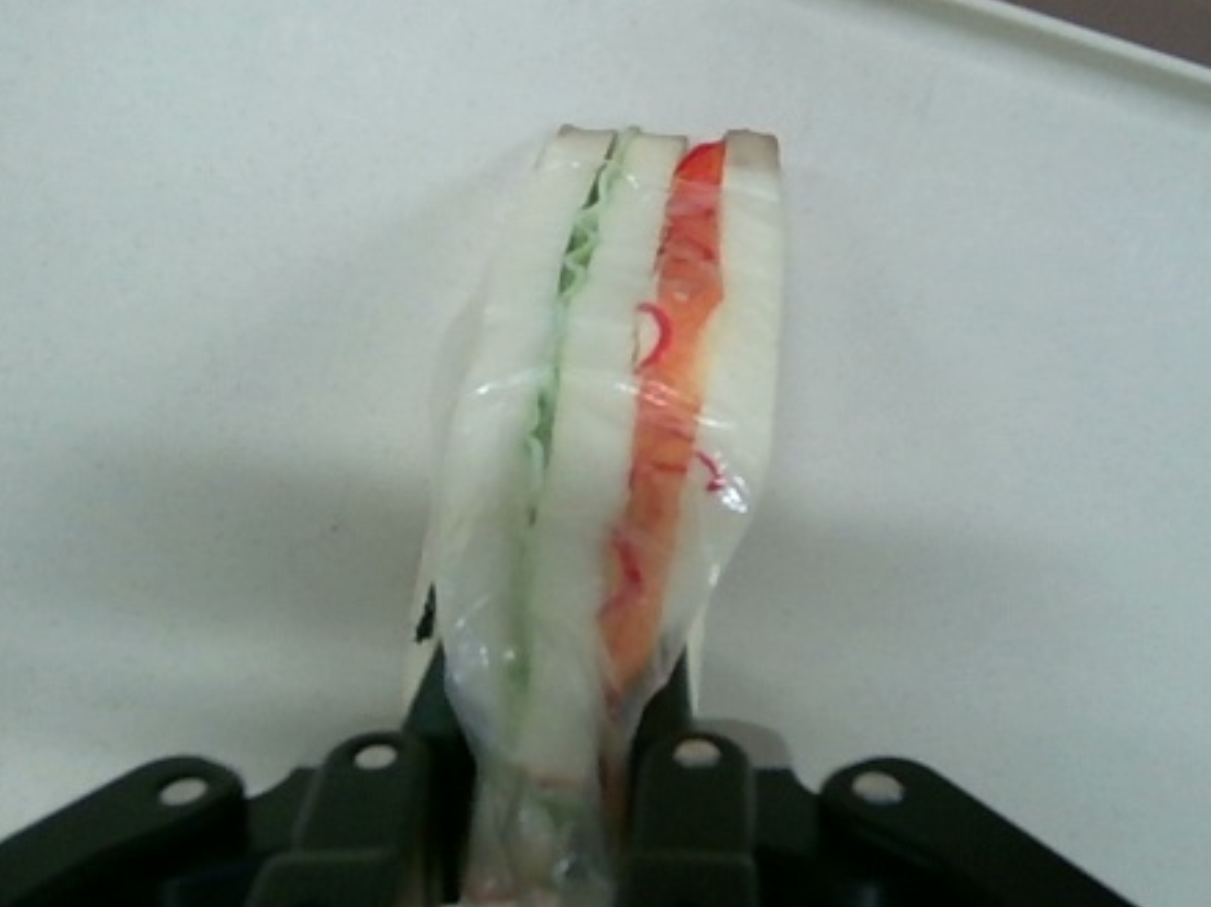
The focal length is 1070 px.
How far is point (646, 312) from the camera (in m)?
0.138
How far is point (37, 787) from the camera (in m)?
0.206
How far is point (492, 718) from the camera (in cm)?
12.3
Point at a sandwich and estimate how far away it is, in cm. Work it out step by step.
Location: (602, 453)
Edges: (432, 524), (724, 569)
Size in the image = √((724 − 432)² + (569 − 524)²) = 295 px
Real size ≈ 3.6 cm
Distance = focal length × real size / size in the image = 1070 × 3.6 / 295 = 13.1 cm
